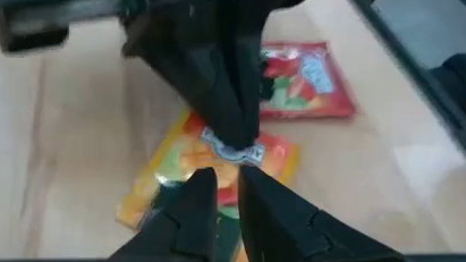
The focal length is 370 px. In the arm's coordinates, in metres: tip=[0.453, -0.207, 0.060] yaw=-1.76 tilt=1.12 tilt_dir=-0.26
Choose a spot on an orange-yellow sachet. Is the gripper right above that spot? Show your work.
Orange-yellow sachet: pixel (189, 150)
Spot straight below the gripper: (196, 255)
Gap right in the picture: about -0.003 m
Gap up in the picture: about 0.049 m
Picture right, in the arm's axes = (cos(yaw), sin(yaw)) = (cos(-1.76), sin(-1.76)) = (-0.188, -0.982)
Picture up, in the arm's axes = (-sin(yaw), cos(yaw)) = (0.982, -0.188)
Move = gap right * picture right + gap up * picture up = -0.003 * (-0.188, -0.982) + 0.049 * (0.982, -0.188) = (0.049, -0.006) m
Goal = tip + move = (0.453, -0.207) + (0.049, -0.006) = (0.502, -0.213) m
Distance to move = sqrt(0.049^2 + (-0.006)^2) = 0.049 m
Lined up (within 0.02 m)? 0.049 >= 0.02, so no
